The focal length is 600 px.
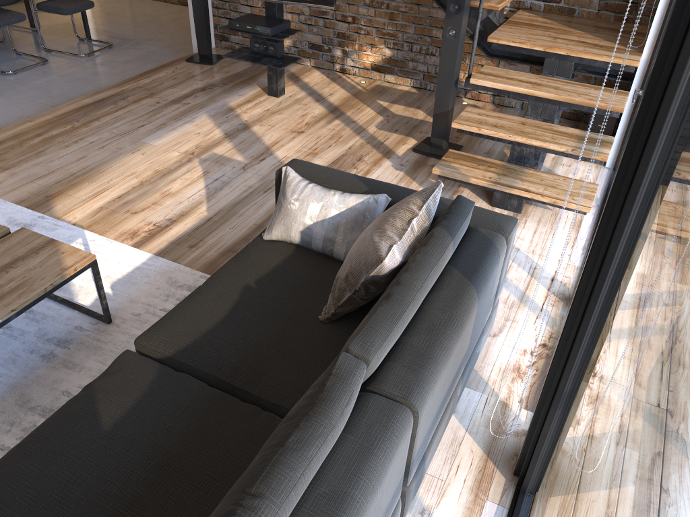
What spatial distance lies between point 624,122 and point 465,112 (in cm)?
104

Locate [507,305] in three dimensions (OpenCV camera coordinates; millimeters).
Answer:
(742, 175, 2736)

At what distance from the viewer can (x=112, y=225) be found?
314 cm

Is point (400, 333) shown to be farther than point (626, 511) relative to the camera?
Yes

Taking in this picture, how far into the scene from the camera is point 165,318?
2.05 meters

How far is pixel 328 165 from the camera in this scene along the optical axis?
150 inches

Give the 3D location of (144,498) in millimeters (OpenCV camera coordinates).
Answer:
(-495, 571, 1476)

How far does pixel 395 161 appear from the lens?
12.7ft

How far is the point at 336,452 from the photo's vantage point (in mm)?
1363

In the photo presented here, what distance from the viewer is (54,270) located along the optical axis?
2234mm

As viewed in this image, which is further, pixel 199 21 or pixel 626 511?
pixel 199 21

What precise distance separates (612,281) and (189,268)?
82.0 inches

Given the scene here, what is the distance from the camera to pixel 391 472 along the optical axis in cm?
142

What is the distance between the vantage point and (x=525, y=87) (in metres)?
3.49

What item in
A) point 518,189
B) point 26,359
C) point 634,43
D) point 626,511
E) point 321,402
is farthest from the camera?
point 634,43

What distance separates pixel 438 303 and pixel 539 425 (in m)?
0.47

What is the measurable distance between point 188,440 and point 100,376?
0.42 metres

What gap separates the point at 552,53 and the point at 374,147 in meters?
1.24

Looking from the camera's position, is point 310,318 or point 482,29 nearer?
point 310,318

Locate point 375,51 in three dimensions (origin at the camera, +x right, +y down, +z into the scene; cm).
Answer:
(26, -181, 500)

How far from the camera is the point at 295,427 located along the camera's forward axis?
4.29ft

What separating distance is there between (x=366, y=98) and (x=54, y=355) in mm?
3239

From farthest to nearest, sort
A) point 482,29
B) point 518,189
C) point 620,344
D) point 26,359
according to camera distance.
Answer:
point 482,29 > point 518,189 > point 26,359 > point 620,344
